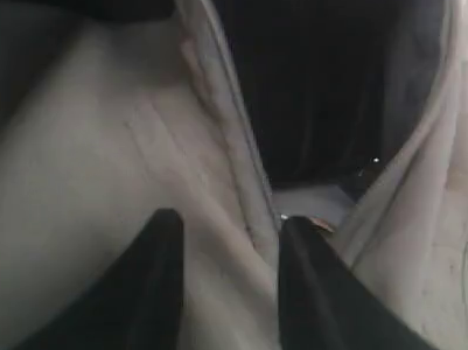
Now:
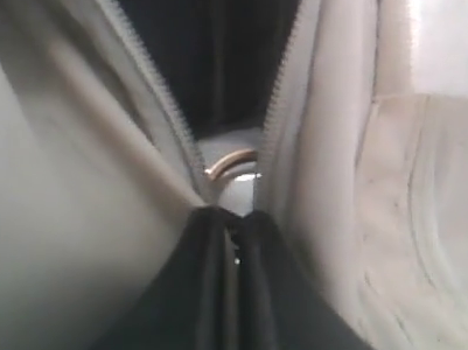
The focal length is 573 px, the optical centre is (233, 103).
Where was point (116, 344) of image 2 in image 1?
on the gripper
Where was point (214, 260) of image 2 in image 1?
on the gripper
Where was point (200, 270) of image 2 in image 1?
on the gripper
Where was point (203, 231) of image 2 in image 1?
on the gripper
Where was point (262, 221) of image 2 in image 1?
on the gripper
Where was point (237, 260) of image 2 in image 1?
on the gripper
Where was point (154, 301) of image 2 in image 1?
on the gripper
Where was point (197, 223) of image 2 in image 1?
on the gripper
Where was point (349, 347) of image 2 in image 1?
on the gripper
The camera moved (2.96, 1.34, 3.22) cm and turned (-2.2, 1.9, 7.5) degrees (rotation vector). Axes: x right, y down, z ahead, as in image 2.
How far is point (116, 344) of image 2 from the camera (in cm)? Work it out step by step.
Match in image 1: it moves with the camera, so can't triangulate
Depth ≈ 7.1 cm
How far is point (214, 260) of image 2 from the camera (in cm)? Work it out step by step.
Match in image 1: it moves with the camera, so can't triangulate
Depth ≈ 9.6 cm
